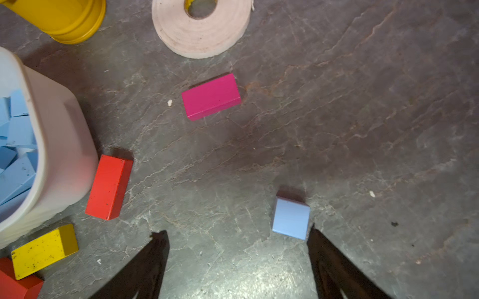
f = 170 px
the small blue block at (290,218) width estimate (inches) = 1.2
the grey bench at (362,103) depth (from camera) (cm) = 17.5
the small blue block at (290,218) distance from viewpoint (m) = 0.155
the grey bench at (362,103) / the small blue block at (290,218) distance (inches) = 5.2
